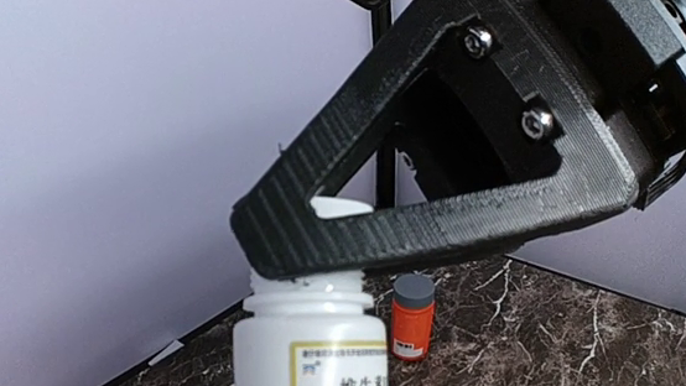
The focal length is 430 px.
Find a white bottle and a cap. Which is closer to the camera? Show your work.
White bottle: pixel (310, 353), depth ~ 7.6 cm
Cap: pixel (415, 288), depth ~ 49.2 cm
Depths: 7.6 < 49.2
Closer to the camera: white bottle
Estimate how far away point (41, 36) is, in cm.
38.1
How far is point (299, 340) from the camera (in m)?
0.077
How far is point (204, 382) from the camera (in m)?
0.515
